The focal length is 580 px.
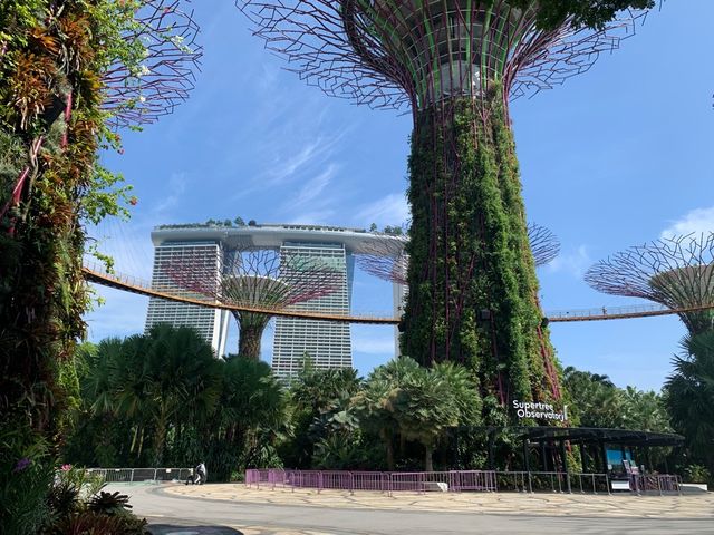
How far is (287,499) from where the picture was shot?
2052 centimetres

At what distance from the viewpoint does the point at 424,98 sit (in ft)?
140

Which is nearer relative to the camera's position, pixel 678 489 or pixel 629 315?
pixel 678 489

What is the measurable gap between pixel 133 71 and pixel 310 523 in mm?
10396

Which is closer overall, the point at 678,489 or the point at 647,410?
the point at 678,489

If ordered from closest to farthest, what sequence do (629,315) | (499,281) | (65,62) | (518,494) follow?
(65,62) < (518,494) < (499,281) < (629,315)

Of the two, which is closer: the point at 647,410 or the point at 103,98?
the point at 103,98

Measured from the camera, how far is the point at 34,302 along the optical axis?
7.36 metres

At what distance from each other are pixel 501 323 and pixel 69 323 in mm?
31461

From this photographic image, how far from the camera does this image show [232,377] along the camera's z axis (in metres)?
35.6

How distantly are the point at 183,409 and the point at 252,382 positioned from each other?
14.4ft

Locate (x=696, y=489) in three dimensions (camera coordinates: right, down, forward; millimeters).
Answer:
(18841, 12344, 32062)

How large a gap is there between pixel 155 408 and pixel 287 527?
2385 centimetres

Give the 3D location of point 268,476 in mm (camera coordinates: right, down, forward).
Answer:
(-4449, 10494, 29000)

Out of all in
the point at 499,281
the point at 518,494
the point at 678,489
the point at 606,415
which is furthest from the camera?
the point at 606,415

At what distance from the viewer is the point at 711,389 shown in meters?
35.6

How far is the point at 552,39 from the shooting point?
130 ft

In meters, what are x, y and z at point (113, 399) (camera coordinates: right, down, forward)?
(-13.63, 7.39, 32.31)

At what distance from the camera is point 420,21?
1608 inches

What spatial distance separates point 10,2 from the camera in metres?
7.31

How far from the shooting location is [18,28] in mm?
7746

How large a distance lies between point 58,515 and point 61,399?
1.57m

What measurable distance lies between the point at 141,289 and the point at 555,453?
3220 centimetres
